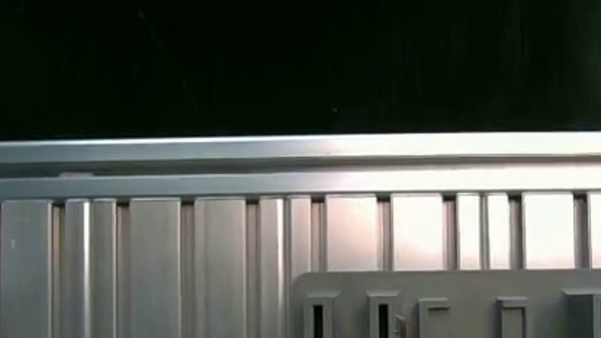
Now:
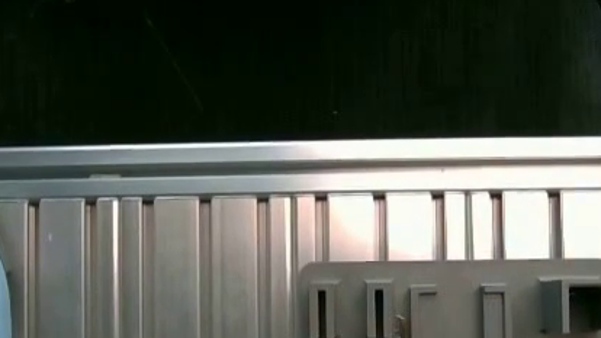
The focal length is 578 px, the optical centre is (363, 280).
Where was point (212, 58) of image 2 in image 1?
[208, 54]
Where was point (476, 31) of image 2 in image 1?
[482, 26]
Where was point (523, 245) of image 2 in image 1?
[545, 254]
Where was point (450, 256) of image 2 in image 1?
[463, 265]
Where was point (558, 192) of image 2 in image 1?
[584, 193]
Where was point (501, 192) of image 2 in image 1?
[520, 193]
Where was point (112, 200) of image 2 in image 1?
[83, 202]
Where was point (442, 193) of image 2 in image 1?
[454, 195]
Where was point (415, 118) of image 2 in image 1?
[418, 116]
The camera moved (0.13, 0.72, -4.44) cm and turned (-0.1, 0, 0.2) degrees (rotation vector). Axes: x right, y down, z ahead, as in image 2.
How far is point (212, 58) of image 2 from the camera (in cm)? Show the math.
Same point in image 1: (208, 54)
Lens distortion: small
Without the rotation = (208, 54) rotated by (0.1, 0, -0.2) degrees = (207, 53)
Parallax in x = 207 - 212 = -5 px, too small to triangulate
Estimated depth ≈ 121.6 cm
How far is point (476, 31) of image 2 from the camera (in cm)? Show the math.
Same point in image 1: (482, 26)
Lens distortion: small
Without the rotation = (482, 26) rotated by (0.1, 0, -0.2) degrees = (481, 24)
Parallax in y = 24 - 31 = -7 px, too small to triangulate
Estimated depth ≈ 121.6 cm
